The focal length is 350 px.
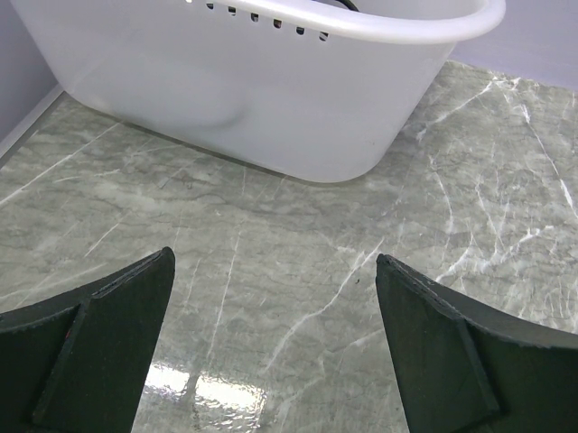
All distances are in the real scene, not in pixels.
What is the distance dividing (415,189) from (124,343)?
0.856ft

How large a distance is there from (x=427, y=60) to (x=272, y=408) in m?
0.20

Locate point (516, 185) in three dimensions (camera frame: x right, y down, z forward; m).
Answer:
(0.210, -0.031, 0.323)

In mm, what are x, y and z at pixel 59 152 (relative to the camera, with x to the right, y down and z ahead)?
(-180, -52, 275)

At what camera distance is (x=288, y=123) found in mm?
229

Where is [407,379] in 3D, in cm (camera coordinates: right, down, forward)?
(3.8, 5.1, 11.1)

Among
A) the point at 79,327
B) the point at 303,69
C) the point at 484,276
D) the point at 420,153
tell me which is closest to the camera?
the point at 79,327

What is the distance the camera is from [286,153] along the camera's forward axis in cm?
25.8

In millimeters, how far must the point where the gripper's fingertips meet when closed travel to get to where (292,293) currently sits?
94

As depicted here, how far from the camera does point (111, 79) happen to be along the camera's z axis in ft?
0.82

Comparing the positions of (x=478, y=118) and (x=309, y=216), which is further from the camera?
(x=478, y=118)

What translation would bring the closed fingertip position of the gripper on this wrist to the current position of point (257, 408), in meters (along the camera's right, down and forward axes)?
(-0.011, 0.088, 0.047)

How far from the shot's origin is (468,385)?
7.4 centimetres

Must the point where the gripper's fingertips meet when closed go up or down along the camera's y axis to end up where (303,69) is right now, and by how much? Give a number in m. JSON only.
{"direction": "up", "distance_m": 0.097}

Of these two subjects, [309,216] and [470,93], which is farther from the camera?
[470,93]

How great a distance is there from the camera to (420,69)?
0.18m

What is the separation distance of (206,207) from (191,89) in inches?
3.29

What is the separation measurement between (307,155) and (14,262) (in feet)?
0.67

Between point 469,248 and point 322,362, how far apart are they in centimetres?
15.0

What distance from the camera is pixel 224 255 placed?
0.24 metres

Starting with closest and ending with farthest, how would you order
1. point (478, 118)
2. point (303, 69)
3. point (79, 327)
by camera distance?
point (79, 327)
point (303, 69)
point (478, 118)

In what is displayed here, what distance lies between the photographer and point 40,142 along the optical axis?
0.28 metres

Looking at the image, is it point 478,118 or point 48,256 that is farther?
point 478,118

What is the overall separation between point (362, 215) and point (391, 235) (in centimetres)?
2.7

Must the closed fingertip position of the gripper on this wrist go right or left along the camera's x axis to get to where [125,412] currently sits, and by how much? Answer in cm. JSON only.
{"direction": "left", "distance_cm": 4.4}

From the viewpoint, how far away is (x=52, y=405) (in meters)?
0.07

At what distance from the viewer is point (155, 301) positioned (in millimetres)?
130
